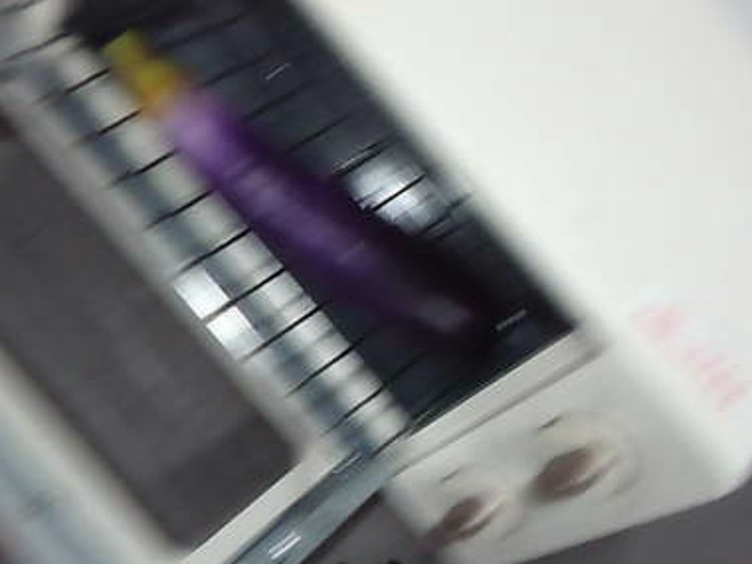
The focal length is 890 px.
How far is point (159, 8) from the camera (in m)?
0.473
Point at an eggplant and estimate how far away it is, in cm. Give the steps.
Position in the image: (337, 246)
Edge pixels: (135, 96), (469, 343)
Apparent size = √((469 − 135)² + (343 − 96)²) = 415 px
True size ≈ 20.5 cm
Distance = focal length × true size / apparent size = 890 × 20.5 / 415 = 44.0 cm
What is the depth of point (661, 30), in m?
0.380
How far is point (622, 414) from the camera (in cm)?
30.9
